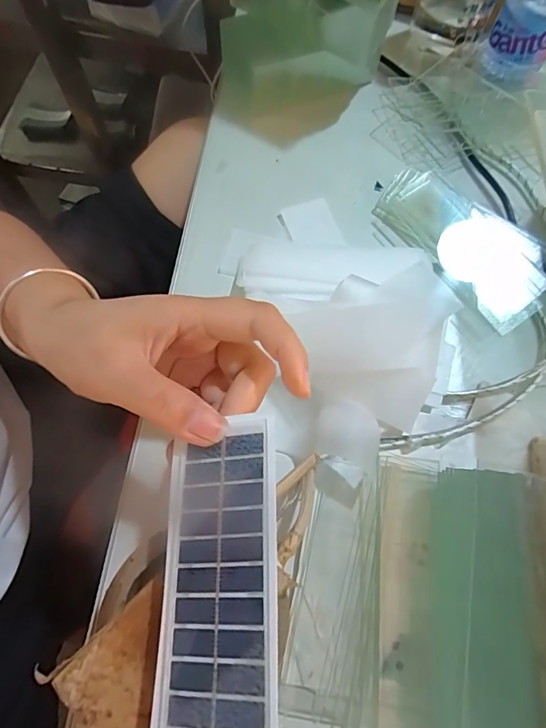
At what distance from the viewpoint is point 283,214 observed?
13.39 inches

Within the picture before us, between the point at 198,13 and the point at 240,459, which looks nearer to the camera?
the point at 240,459

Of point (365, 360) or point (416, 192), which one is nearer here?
point (365, 360)

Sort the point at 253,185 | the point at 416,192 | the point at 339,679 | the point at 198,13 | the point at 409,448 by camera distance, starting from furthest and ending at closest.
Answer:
the point at 198,13, the point at 253,185, the point at 416,192, the point at 409,448, the point at 339,679

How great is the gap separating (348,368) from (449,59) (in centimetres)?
34.4

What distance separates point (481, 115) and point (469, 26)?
3.35 inches

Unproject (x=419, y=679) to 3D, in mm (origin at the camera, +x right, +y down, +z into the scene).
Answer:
(83, 171, 231)

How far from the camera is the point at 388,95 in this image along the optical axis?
1.220 ft

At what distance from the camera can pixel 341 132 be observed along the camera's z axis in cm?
37.6

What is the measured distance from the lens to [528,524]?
0.230 m

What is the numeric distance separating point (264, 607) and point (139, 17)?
66.8cm

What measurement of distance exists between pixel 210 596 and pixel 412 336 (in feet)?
0.587

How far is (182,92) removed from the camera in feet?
2.765

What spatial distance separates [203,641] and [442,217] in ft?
1.080

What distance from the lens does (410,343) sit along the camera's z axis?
25.6 cm

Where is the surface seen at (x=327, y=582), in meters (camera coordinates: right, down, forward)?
(0.035, 0.126, 0.249)

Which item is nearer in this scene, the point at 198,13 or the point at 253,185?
the point at 253,185

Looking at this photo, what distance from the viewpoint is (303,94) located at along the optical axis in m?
0.385

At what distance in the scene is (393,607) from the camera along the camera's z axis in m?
0.243

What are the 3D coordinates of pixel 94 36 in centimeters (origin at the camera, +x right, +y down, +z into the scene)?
(-25.0, -47.6, 59.3)

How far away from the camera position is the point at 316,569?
0.824ft

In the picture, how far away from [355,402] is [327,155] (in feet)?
0.784

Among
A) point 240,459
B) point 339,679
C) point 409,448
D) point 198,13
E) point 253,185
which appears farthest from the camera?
point 198,13
